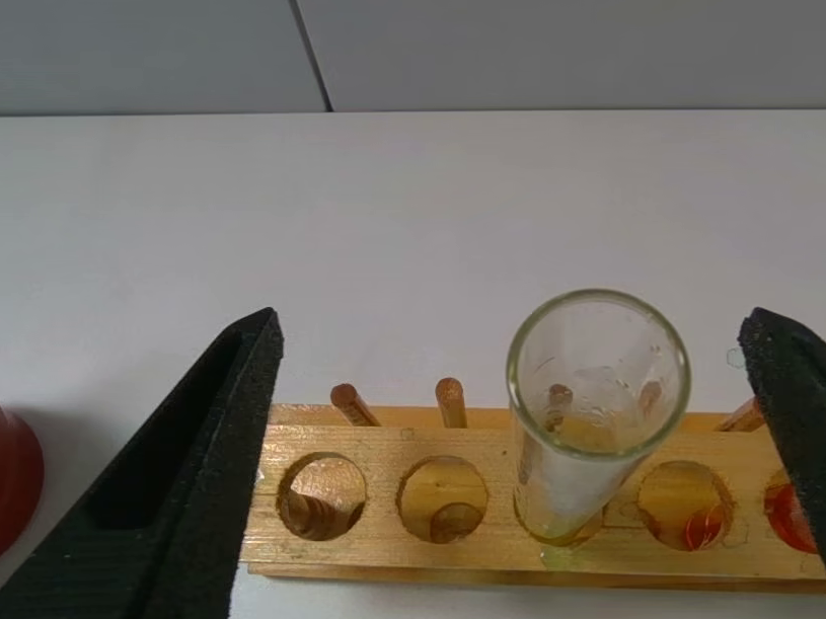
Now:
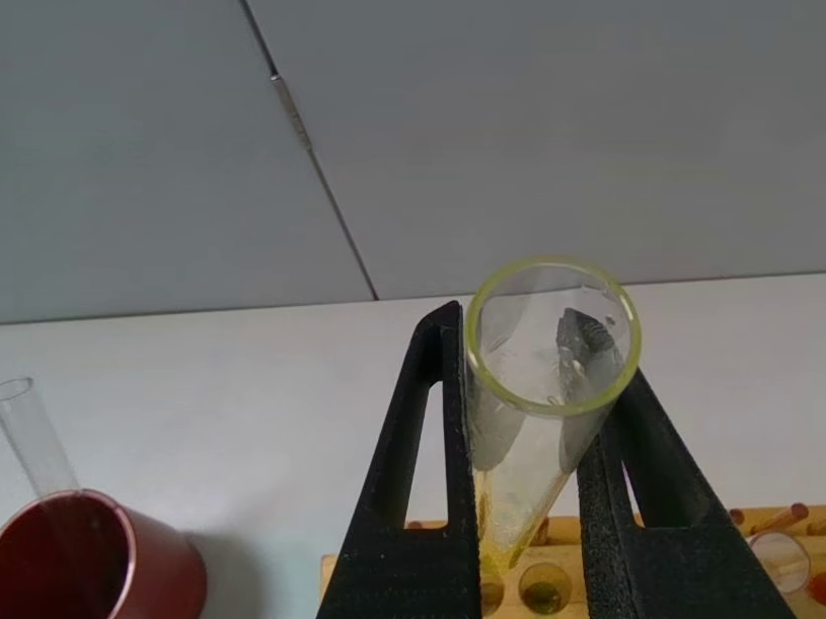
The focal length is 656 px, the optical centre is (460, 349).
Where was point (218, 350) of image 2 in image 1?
[97, 167]
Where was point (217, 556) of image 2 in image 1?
[62, 440]
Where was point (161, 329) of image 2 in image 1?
[21, 138]
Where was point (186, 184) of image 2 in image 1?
out of view
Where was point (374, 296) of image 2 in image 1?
[327, 107]
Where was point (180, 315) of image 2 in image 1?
[50, 121]
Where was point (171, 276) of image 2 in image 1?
[21, 40]
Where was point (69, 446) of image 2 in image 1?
out of view
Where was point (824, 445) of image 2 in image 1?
out of view
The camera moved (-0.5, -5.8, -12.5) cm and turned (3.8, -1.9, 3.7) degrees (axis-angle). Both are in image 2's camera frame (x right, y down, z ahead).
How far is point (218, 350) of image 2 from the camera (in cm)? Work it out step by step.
Same point in image 1: (97, 167)
Lens distortion: small
Corrected for the turn = (97, 167) rotated by (-3.8, 1.9, -3.7) degrees = (121, 238)
Shift in y = 238 - 350 = -112 px
Pixels from centre = 238 - 349 = -111 px
Depth = (focal length * move down - pixels from centre * move ahead) / shift = (656 * (-5.8) - (-111) * (-12.5)) / (-112) = (-3804.8 - 1387.5) / (-112) = -5192.3 / (-112) = 46.4 cm
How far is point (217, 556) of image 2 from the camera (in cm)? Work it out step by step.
Same point in image 1: (62, 440)
Lens distortion: small
Corrected for the turn = (62, 440) rotated by (-3.8, 1.9, -3.7) degrees = (94, 507)
Shift in x = 94 - 217 = -123 px
Pixels from centre = 94 - 460 = -366 px
Depth = (focal length * move right - pixels from centre * move ahead) / shift = (656 * (-0.5) - (-366) * (-12.5)) / (-123) = (-328 - 4575) / (-123) = -4903 / (-123) = 39.9 cm
